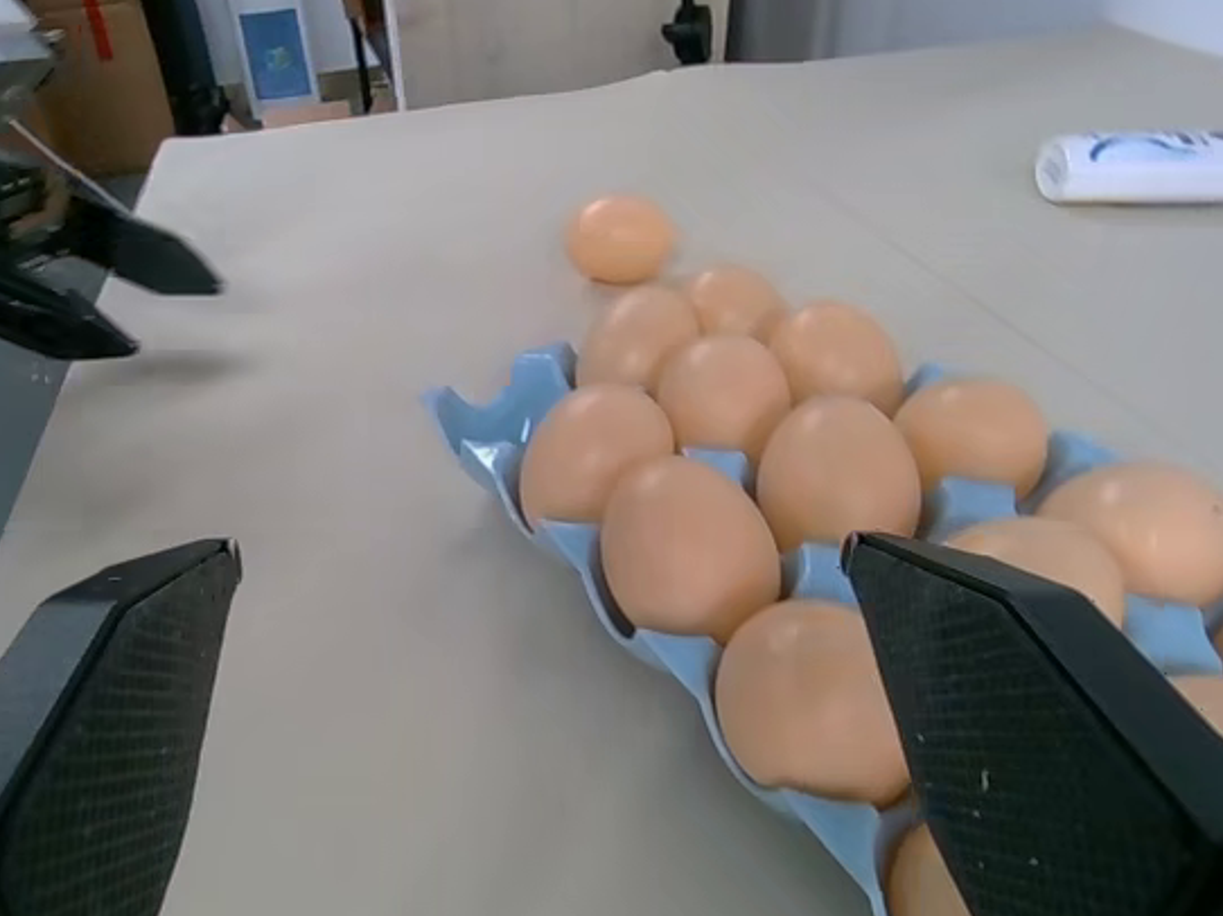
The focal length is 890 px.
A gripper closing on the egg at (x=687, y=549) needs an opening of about 42 millimeters.
